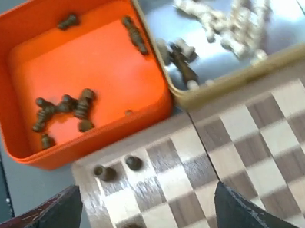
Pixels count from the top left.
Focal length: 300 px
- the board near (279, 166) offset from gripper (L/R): right 5 inches
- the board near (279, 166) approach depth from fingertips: 4 inches
